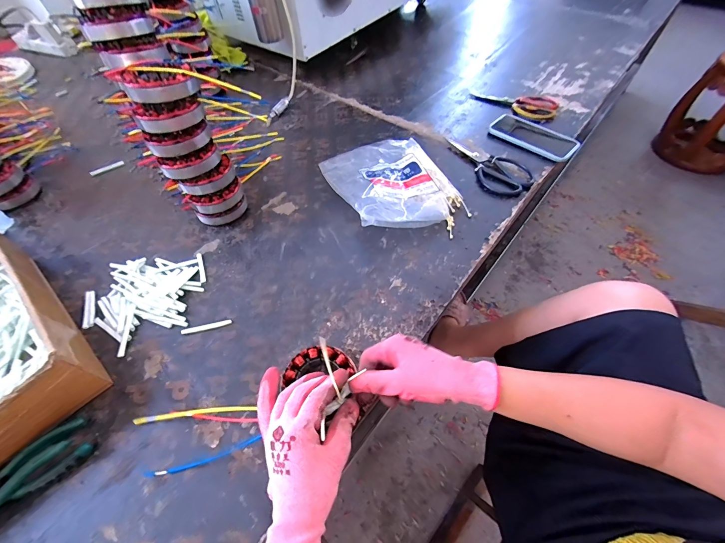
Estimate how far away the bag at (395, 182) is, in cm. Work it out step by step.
Endpoints: (372, 144), (450, 238)
Actual span ≈ 22.2 cm
Span in the image = √((450 − 372)² + (238 − 144)²) = 122 px
Focal length ≈ 310 px
Depth = focal length × actual span / span in the image = 310 × 22.2 / 122 = 56.4 cm
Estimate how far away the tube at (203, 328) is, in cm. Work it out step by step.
Endpoints: (180, 332), (232, 321)
Actual span ≈ 7.3 cm
Span in the image = √((232 − 180)² + (332 − 321)²) = 53 px
Depth = focal length × actual span / span in the image = 310 × 7.3 / 53 = 42.7 cm
